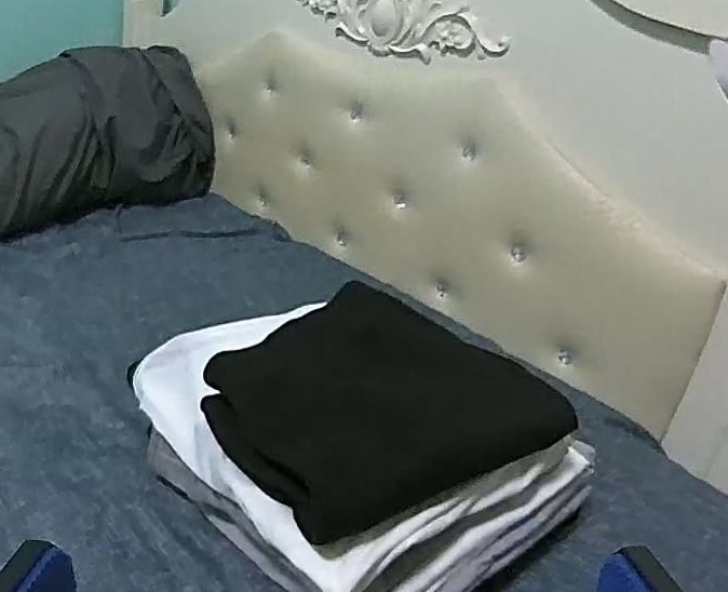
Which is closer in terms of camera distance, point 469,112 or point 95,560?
point 95,560

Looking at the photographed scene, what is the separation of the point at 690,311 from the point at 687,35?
29.9cm

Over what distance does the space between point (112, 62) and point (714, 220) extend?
99.4 centimetres

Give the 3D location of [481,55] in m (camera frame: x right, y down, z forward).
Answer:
(0.147, -0.300, 0.785)

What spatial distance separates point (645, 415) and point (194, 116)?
0.872 metres

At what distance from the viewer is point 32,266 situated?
0.938 meters

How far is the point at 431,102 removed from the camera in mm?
844

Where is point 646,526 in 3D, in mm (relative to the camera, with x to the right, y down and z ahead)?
(283, 223, 591)

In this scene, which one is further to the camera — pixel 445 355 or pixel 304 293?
pixel 304 293

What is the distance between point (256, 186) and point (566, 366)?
23.88 inches

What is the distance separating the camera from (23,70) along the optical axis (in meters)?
1.184

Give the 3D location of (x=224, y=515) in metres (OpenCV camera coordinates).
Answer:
(-0.122, 0.192, 0.553)

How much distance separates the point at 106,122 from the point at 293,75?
0.327 metres

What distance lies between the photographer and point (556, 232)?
0.765 m

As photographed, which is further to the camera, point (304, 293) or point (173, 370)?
point (304, 293)

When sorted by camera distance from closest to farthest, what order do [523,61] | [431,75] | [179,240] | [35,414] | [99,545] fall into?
[99,545], [35,414], [523,61], [431,75], [179,240]

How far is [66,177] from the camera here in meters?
1.023

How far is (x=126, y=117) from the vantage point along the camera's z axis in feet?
3.465

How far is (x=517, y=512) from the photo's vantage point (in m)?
0.491

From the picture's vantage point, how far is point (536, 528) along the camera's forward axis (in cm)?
51.4

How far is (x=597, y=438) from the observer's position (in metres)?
0.707

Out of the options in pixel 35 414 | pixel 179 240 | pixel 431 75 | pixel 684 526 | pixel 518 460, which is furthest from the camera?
pixel 179 240

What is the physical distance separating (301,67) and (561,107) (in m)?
0.429
